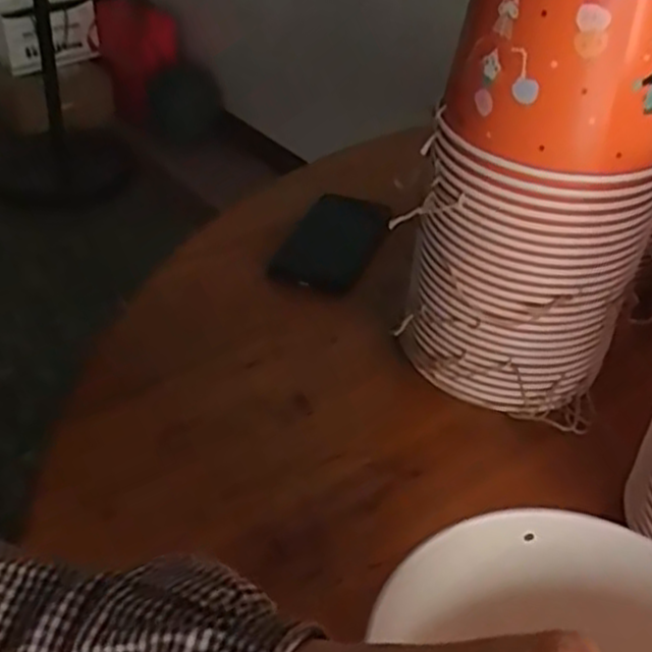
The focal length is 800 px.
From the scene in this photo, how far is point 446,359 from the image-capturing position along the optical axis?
0.596 meters

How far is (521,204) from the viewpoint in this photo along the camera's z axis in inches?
20.15

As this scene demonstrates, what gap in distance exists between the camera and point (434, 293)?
583 mm

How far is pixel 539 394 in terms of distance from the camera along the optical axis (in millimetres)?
587

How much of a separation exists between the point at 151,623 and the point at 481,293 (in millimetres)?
358

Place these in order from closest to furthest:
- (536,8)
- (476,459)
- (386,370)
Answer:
1. (536,8)
2. (476,459)
3. (386,370)

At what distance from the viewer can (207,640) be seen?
0.254m

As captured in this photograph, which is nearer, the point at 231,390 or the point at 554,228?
the point at 554,228

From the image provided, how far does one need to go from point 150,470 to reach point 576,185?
1.089 ft

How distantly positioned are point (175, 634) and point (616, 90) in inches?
14.81

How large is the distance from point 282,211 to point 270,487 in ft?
1.175

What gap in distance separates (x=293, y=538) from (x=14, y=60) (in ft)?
8.325

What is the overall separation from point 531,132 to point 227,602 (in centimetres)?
33.5

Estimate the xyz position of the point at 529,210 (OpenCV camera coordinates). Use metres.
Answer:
(0.132, -0.075, 0.513)

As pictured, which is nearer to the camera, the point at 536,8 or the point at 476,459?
the point at 536,8

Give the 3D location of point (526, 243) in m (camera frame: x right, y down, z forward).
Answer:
(0.133, -0.054, 0.525)

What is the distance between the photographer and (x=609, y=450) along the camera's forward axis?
569mm

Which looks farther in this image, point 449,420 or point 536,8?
point 449,420

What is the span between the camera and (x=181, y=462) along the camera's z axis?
0.542 m

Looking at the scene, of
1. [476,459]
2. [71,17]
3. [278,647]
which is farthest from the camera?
[71,17]

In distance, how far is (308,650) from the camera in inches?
9.84

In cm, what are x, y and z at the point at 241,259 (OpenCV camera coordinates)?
(-7.8, -6.2, 74.9)

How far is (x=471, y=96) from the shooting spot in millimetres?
500
